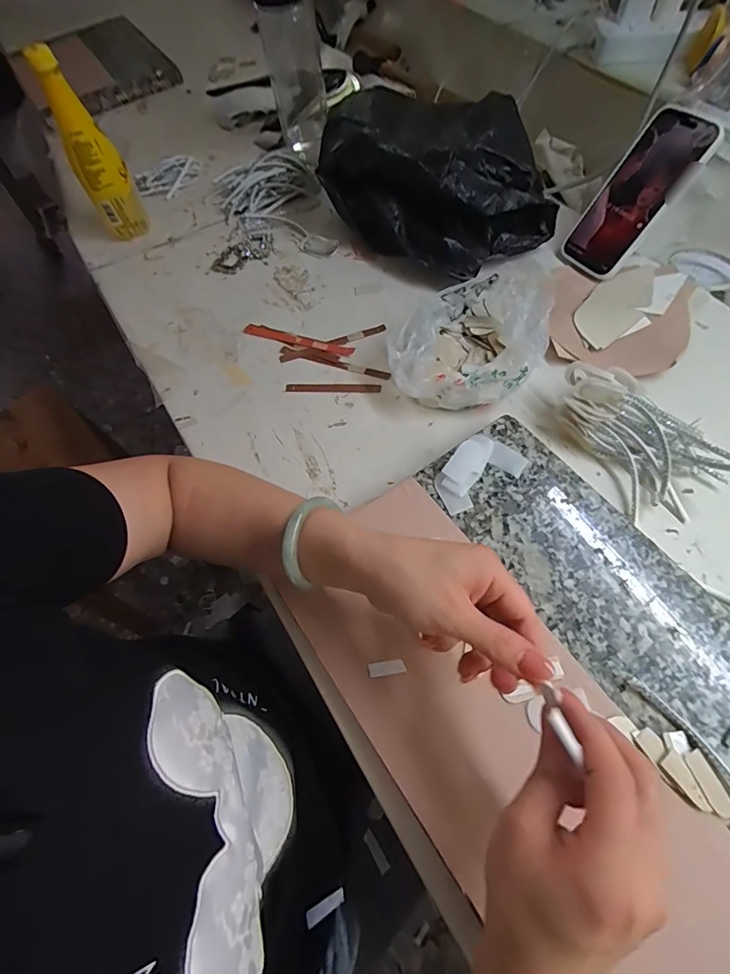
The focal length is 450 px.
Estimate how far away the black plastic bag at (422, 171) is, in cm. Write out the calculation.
Endpoints: (320, 182), (543, 183)
True span ≈ 29.4 cm
Span in the image = √((543 − 320)² + (183 − 182)²) = 223 px
Depth = focal length × true span / span in the image = 450 × 29.4 / 223 = 59.3 cm
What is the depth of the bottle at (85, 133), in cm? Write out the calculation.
Endpoints: (28, 45), (138, 237)
True span ≈ 28.5 cm
Span in the image = √((138 − 28)² + (237 − 45)²) = 221 px
Depth = focal length × true span / span in the image = 450 × 28.5 / 221 = 58.0 cm
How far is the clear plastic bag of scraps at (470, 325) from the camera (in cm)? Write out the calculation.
Endpoints: (391, 374), (553, 302)
True span ≈ 19.3 cm
Span in the image = √((553 − 391)² + (374 − 302)²) = 177 px
Depth = focal length × true span / span in the image = 450 × 19.3 / 177 = 49.1 cm
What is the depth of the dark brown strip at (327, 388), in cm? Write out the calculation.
Endpoints: (285, 387), (381, 388)
True span ≈ 10.9 cm
Span in the image = √((381 − 285)² + (388 − 387)²) = 96 px
Depth = focal length × true span / span in the image = 450 × 10.9 / 96 = 51.1 cm
